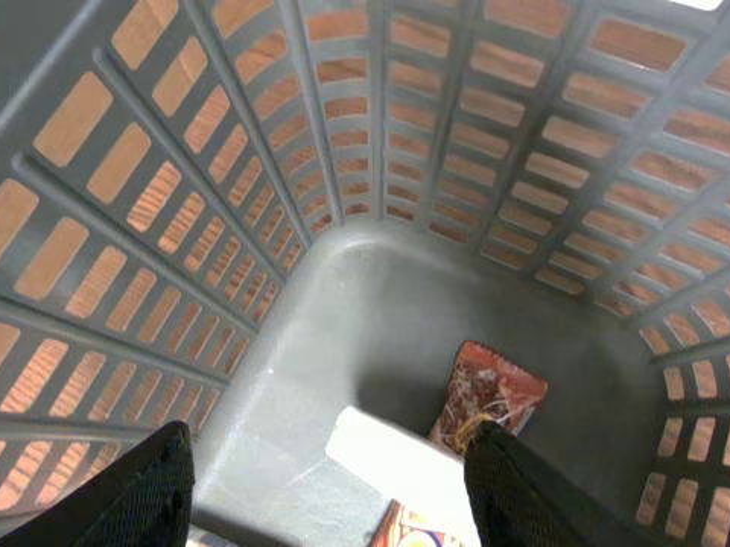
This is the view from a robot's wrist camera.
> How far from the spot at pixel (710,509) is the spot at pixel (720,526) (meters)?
0.009 m.
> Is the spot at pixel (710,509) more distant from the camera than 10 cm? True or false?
True.
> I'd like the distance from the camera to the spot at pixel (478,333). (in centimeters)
31.4 cm.
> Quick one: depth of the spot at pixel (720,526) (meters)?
0.216 m.
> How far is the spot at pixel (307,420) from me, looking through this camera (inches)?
11.8 in.
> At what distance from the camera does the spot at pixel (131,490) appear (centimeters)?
6.8 cm.
